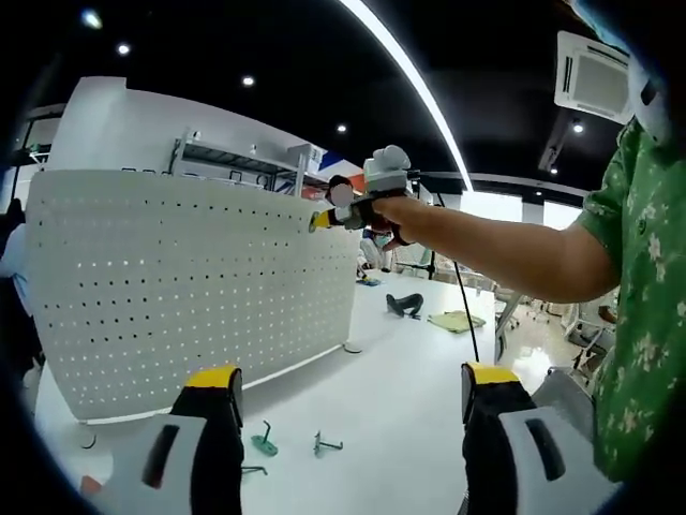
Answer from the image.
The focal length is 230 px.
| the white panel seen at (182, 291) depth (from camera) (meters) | 0.260 |
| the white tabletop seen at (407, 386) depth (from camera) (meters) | 0.445 |
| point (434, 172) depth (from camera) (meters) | 4.773 |
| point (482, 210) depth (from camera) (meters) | 4.875 |
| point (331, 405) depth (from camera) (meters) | 0.368 |
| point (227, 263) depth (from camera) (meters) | 0.317 |
